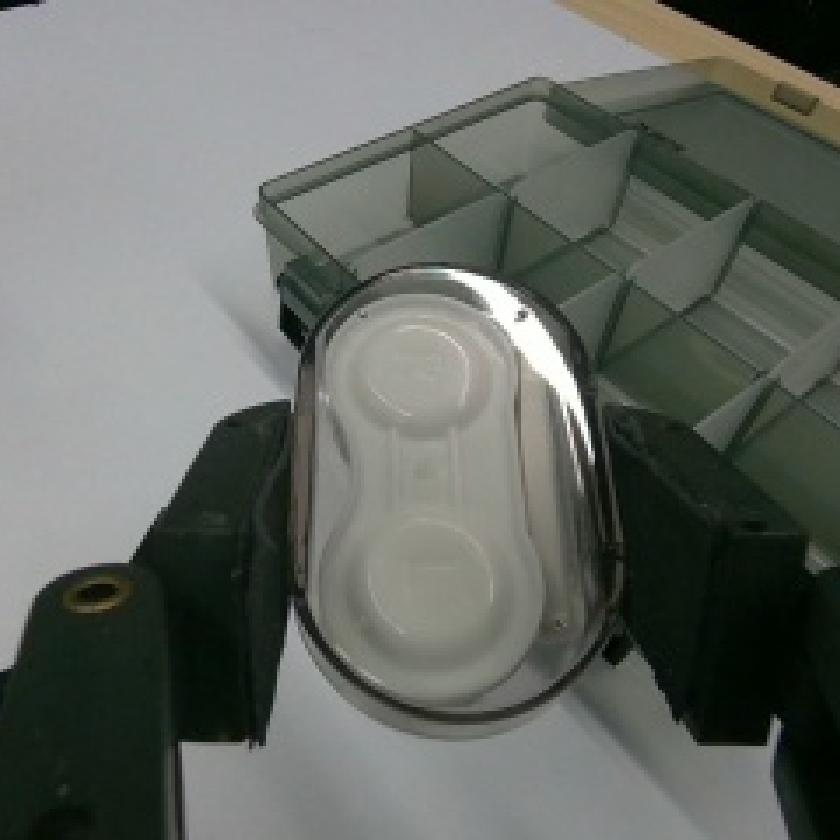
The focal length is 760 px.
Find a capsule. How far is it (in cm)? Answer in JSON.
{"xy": [449, 502], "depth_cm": 7.9}
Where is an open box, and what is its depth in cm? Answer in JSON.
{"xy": [712, 299], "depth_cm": 26.9}
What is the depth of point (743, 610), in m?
0.071
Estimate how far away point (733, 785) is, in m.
0.169
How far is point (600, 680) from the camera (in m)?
0.183
